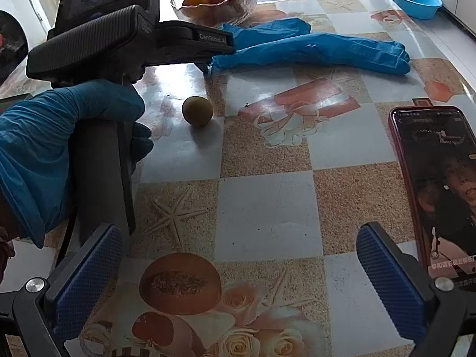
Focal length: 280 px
Who's closer to the camera, the blue cloth at pixel (279, 41) or the blue glove at pixel (24, 144)? blue glove
Judging by the image, how wide do you think the yellowish round fruit at pixel (196, 109) is? Answer in centimetres. 2.6
What's the camera's distance to the phone? Answer in centimetres. 13.4
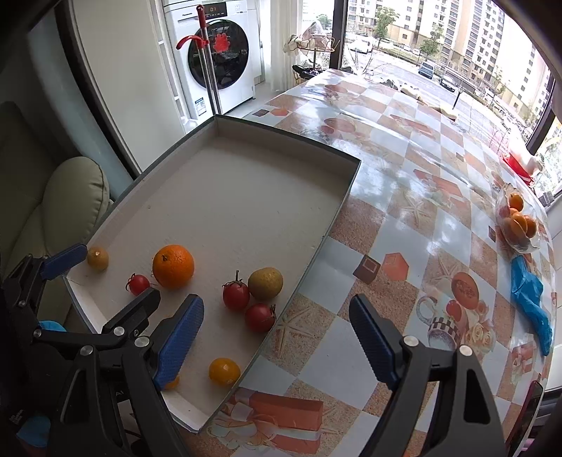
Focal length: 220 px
Who's closer to the camera, the brownish-green round fruit at pixel (266, 281) or the shallow grey rectangular cardboard tray? brownish-green round fruit
Judging by the image, how wide do you think the brownish-green round fruit at pixel (266, 281) is? Answer in centimetres. 2.7
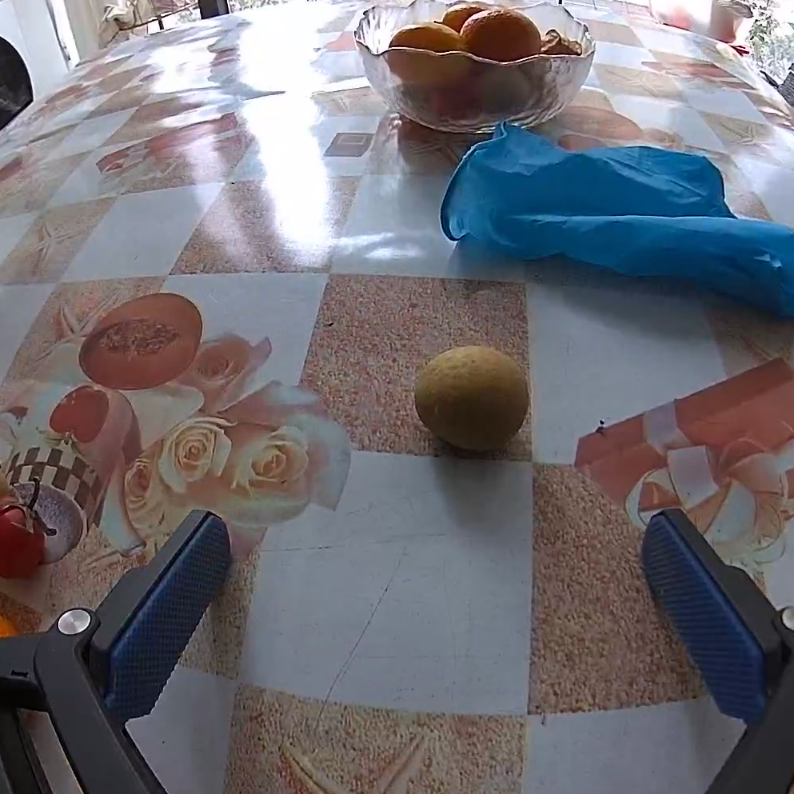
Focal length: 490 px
Who's closer to the camera, the tan fruit at pixel (470, 395) or the blue cloth? tan fruit
Judging by the image, how wide do you think the tan fruit at pixel (470, 395) is? Answer in centimetres. 2.7
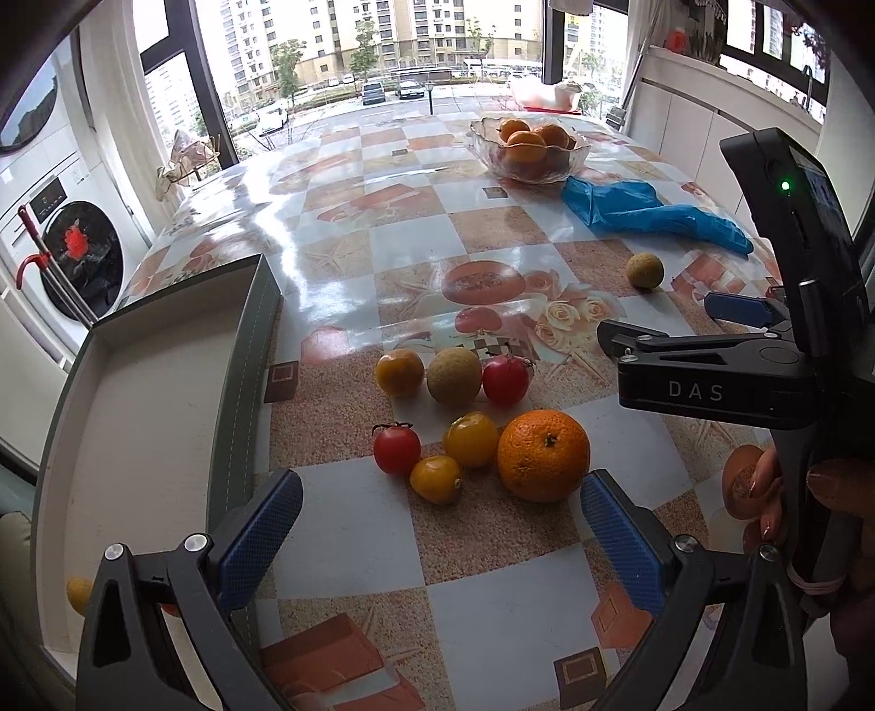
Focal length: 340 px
Judging by the image, how wide do you think the tan round fruit at pixel (454, 376) is? Answer in centimetres. 2.4
